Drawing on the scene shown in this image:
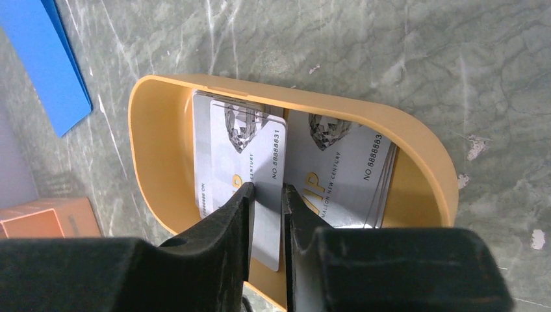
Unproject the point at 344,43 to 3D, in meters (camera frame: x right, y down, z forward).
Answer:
(0.030, -0.052, 0.131)

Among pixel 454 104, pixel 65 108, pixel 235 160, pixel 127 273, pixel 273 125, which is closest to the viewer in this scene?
pixel 127 273

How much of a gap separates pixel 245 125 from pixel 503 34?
111 mm

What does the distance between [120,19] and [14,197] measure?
62.0 cm

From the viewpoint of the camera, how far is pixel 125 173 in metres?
0.314

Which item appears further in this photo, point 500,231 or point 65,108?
point 65,108

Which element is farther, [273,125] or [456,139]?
[273,125]

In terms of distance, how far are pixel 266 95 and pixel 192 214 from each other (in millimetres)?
122

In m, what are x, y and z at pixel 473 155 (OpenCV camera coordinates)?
(0.076, 0.000, 0.111)

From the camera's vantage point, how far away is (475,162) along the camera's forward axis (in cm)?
11.1

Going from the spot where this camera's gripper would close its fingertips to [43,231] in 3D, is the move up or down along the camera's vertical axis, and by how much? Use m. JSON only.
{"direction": "down", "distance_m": 0.096}

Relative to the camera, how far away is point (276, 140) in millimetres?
137

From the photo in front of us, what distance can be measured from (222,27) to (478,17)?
13.3cm

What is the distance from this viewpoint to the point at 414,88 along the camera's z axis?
117 millimetres

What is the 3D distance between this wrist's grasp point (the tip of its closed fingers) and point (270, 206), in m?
0.009

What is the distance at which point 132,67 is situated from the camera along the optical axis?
24.9 centimetres

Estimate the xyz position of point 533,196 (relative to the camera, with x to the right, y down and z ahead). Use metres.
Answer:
(0.093, 0.015, 0.103)

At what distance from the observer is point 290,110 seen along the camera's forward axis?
148mm

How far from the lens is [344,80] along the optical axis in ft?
0.444

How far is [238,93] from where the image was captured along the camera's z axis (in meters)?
0.127

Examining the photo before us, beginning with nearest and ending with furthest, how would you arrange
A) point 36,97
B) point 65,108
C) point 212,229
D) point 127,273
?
1. point 127,273
2. point 212,229
3. point 65,108
4. point 36,97

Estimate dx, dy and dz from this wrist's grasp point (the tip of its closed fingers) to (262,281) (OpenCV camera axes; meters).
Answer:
(-0.005, 0.052, 0.008)

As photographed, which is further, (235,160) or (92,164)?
(92,164)

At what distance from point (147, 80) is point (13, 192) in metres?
0.692

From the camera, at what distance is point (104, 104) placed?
0.992 ft

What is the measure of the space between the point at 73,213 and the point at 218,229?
1.389 feet

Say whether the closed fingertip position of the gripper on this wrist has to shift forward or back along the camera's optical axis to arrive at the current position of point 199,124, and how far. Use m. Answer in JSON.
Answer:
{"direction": "forward", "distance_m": 0.020}
